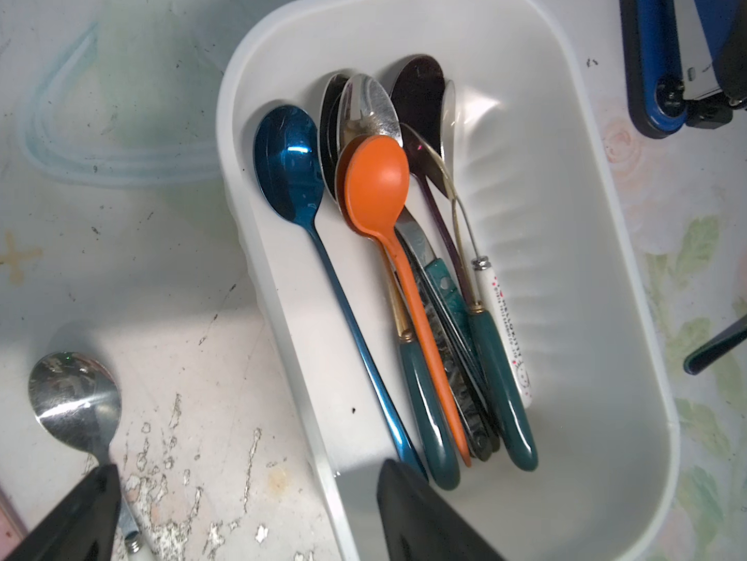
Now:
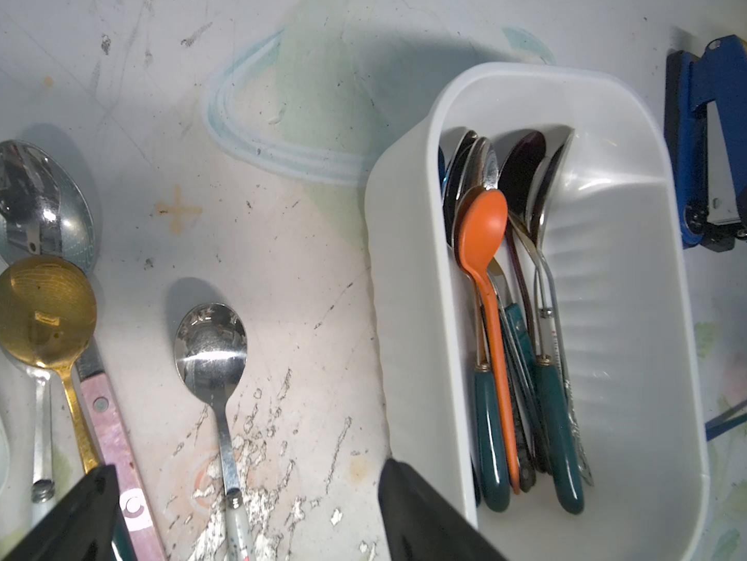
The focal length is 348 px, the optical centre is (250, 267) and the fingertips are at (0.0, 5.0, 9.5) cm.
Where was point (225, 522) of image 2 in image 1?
out of view
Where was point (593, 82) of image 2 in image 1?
out of view
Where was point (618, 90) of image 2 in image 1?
out of view
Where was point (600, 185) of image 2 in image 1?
[505, 102]
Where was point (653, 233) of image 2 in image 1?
[572, 150]
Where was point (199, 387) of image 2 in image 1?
[65, 441]
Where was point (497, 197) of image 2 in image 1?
[384, 143]
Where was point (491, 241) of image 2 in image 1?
[390, 196]
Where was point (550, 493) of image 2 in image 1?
[504, 456]
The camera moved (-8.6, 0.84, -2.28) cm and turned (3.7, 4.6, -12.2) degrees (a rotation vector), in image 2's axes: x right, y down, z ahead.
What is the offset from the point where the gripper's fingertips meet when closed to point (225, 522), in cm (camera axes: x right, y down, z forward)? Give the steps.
Match in image 1: out of view, so can't triangulate
Depth by eye ≈ 18.1 cm
Right of the camera ≈ -1.3 cm
Down from the camera ≈ 12.3 cm
From the fingertips = (right, down, depth) - fingertips = (-1.3, 12.3, 18.1) - (0.0, 5.0, 9.5) = (-1.3, 7.3, 8.6) cm
Between the fingers? no
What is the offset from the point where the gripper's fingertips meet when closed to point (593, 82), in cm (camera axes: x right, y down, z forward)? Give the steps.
Match in image 1: out of view, so can't triangulate
Depth by eye ≈ 17.6 cm
Right of the camera ≈ 17.3 cm
Down from the camera ≈ -8.8 cm
From the fingertips = (right, down, depth) - fingertips = (17.3, -8.8, 17.6) - (0.0, 5.0, 9.5) = (17.3, -13.8, 8.1) cm
Between the fingers? no
